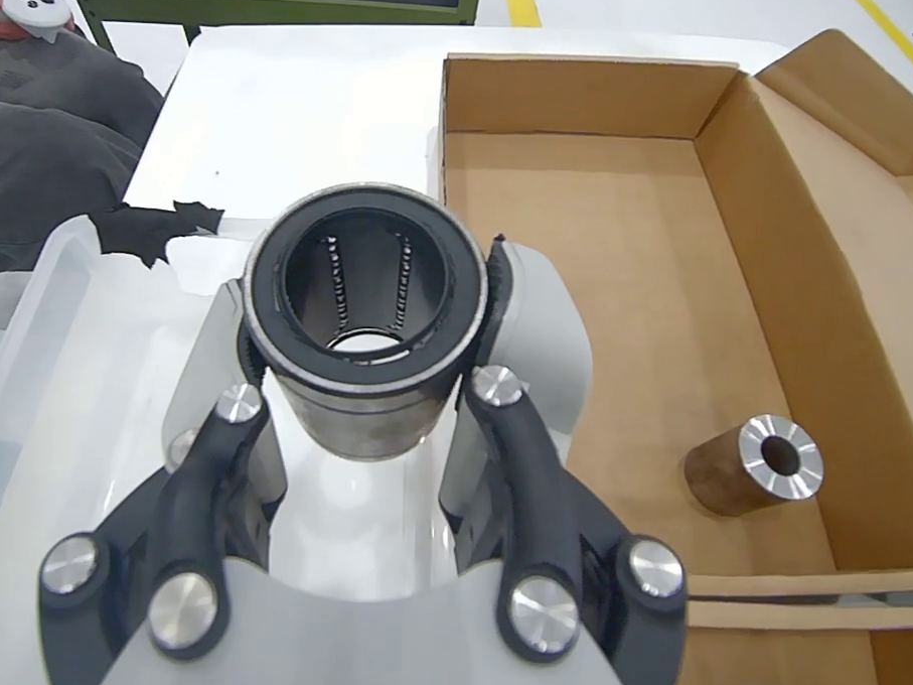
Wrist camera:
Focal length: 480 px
Length of the metal bushing (longest side)? Reply in plain English.
Around 0.063 metres, longest side.
What gripper opening do I need for the metal bushing? Reply in plain English.
Just about 0.040 metres.
Along the viewing direction, how far away is the metal bushing? Reply in plain English.
I'd estimate 0.205 metres.
